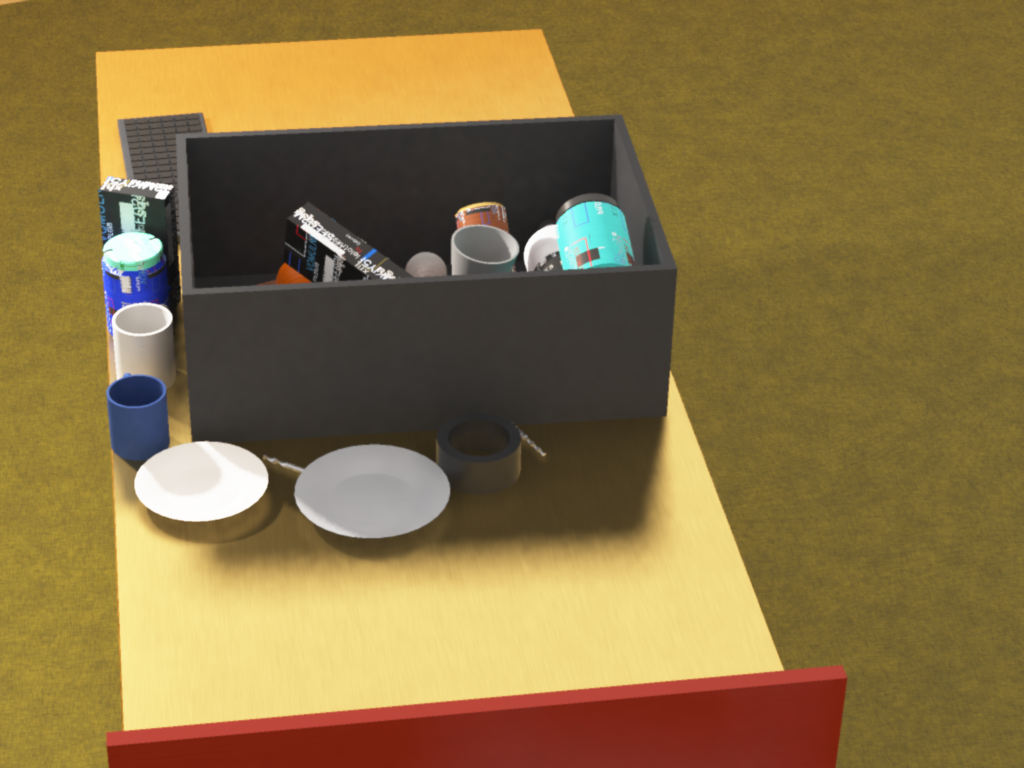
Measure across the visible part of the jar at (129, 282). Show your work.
Physical size ≈ 8.2 cm
Edges: (104, 285), (167, 280)
Size in the image = √((167 - 104)² + (285 - 280)²) = 63 px
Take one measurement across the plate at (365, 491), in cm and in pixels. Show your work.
Physical size ≈ 18.5 cm
Edges: (295, 491), (449, 491)
Size in the image = 449 - 295 = 154 px
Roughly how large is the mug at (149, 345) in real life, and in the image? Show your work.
Physical size ≈ 7.3 cm
Edges: (115, 348), (173, 344)
Size in the image = √((173 - 115)² + (348 - 344)²) = 58 px
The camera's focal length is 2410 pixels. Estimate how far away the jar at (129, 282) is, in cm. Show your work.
Distance = focal length × physical size / size in the image = 2410 × 8.2 / 63 = 313.7 cm
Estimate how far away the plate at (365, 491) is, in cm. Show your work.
Distance = focal length × physical size / size in the image = 2410 × 18.5 / 154 = 289.5 cm
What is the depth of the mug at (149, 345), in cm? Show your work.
Distance = focal length × physical size / size in the image = 2410 × 7.3 / 58 = 303.3 cm
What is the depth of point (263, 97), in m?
3.760
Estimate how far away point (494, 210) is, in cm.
315.8
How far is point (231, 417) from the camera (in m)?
2.984
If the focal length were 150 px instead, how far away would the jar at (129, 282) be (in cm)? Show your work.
Distance = focal length × physical size / size in the image = 150 × 8.2 / 63 = 19.5 cm
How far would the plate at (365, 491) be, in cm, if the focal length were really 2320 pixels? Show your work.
Distance = focal length × physical size / size in the image = 2320 × 18.5 / 154 = 278.7 cm
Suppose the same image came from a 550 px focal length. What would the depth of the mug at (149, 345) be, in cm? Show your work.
Distance = focal length × physical size / size in the image = 550 × 7.3 / 58 = 69.2 cm
